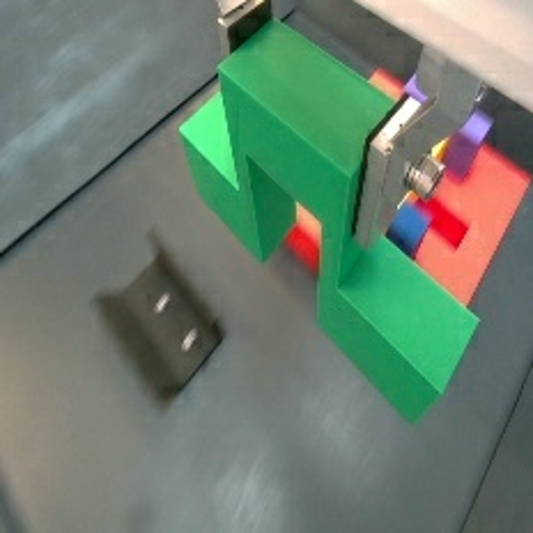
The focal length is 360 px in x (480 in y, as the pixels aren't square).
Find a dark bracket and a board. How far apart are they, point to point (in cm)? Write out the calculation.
Dark bracket: at (161, 318), depth ≈ 41.7 cm
Board: at (495, 212), depth ≈ 42.2 cm
Offset in the image plane ≈ 40.4 cm
Depth offset = 42.2 - 41.7 = 0.5 cm
Distance = sqrt(offset in the image plane^2 + depth offset^2) = sqrt(40.4^2 + 0.5^2) = 40.4 cm
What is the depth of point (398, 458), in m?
0.365
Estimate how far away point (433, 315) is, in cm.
15.0
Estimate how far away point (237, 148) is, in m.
0.157
